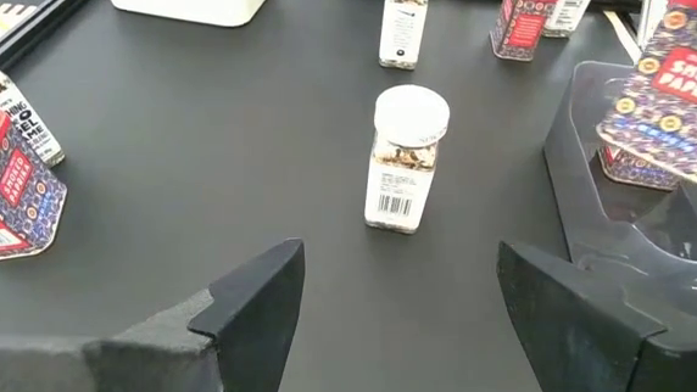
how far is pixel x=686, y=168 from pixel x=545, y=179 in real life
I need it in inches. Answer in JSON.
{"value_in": 6.2}
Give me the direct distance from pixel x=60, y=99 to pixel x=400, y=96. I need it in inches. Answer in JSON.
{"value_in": 13.6}
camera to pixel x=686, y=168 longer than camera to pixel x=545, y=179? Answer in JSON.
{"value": false}
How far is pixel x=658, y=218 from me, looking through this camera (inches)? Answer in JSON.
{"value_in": 12.8}
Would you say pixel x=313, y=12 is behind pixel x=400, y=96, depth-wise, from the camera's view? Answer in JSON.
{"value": true}
